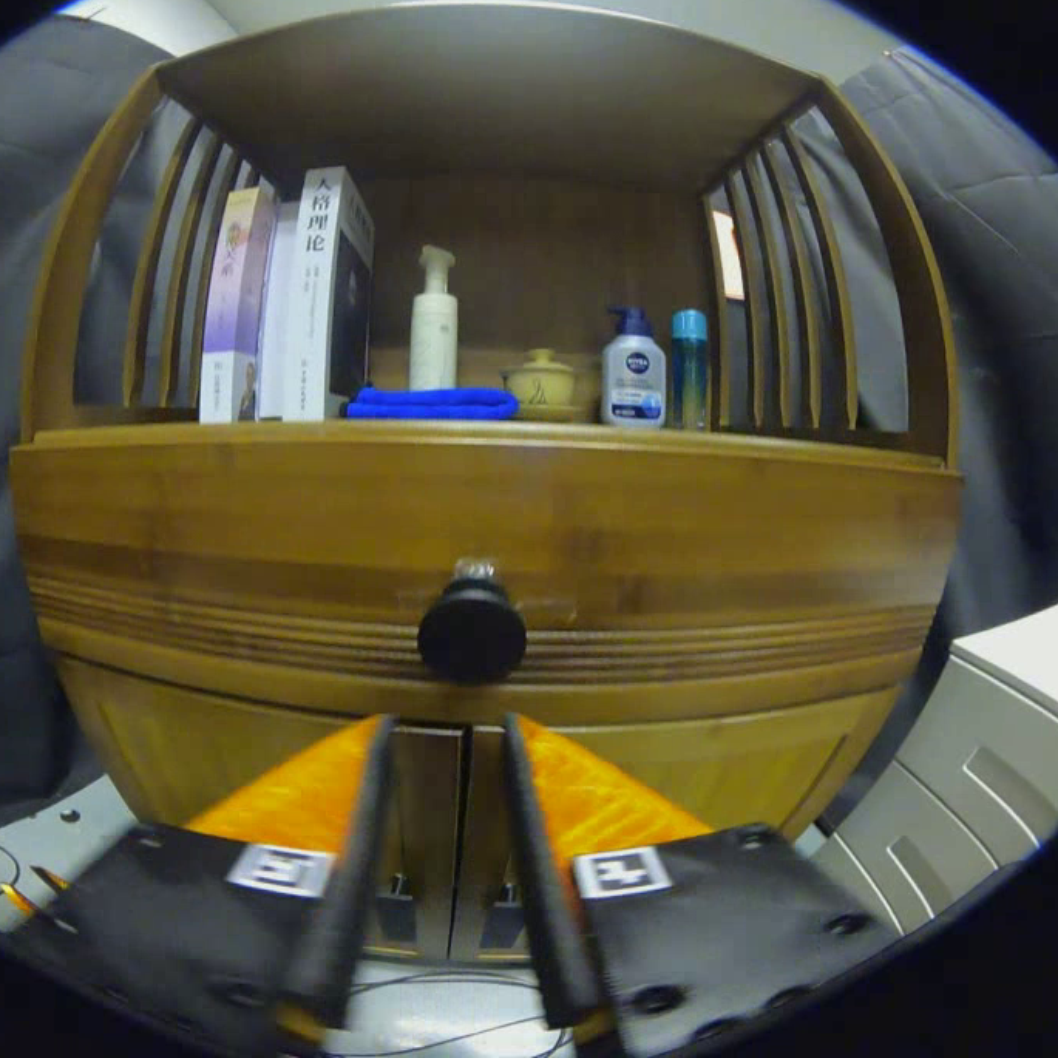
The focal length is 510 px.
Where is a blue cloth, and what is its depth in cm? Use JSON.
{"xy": [383, 403], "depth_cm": 37.4}
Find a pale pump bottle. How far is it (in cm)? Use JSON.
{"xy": [431, 318], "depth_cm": 41.6}
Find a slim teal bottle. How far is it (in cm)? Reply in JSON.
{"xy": [686, 326], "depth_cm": 41.8}
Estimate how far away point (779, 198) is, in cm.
30.0
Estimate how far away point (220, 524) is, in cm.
20.4
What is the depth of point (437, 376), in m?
0.42
